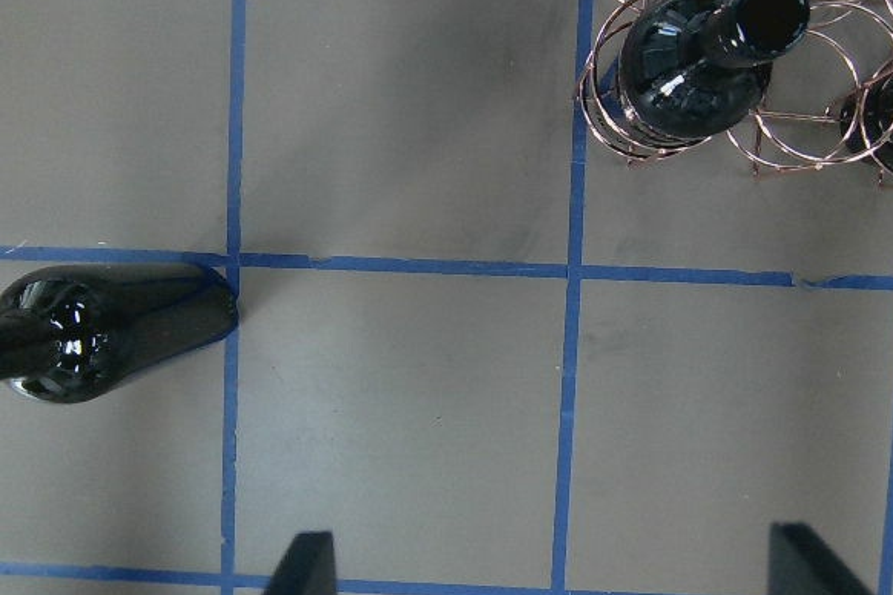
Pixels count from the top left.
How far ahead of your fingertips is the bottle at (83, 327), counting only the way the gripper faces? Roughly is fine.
19cm.
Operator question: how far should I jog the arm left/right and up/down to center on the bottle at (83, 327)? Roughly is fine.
Left 22cm and up 2cm.
